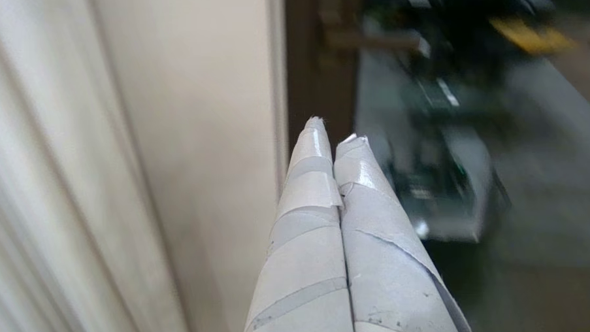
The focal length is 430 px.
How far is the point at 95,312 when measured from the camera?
516 millimetres

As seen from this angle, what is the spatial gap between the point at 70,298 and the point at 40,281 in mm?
51

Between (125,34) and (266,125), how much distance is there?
19.3cm

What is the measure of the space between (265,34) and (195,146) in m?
0.180

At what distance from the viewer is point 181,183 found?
1.985 ft

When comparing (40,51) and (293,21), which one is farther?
(293,21)

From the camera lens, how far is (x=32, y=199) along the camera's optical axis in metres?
0.420

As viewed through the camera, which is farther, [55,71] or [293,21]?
[293,21]

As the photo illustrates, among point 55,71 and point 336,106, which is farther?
point 336,106

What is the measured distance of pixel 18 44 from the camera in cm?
36.4

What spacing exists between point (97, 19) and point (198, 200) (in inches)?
10.68

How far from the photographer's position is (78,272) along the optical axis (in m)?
0.488

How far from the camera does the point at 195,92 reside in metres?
0.521

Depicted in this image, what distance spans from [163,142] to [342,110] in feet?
0.838

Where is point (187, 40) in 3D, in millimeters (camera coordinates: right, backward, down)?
(-122, -484, -141)

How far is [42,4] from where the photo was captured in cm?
36.7

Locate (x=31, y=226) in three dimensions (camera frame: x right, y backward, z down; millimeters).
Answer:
(-285, -450, 65)

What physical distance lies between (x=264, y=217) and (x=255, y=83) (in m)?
0.220

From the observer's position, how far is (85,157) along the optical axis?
43.4cm

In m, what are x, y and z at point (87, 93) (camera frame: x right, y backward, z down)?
(-0.206, -0.422, -0.071)

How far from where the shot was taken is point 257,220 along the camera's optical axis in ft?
2.103
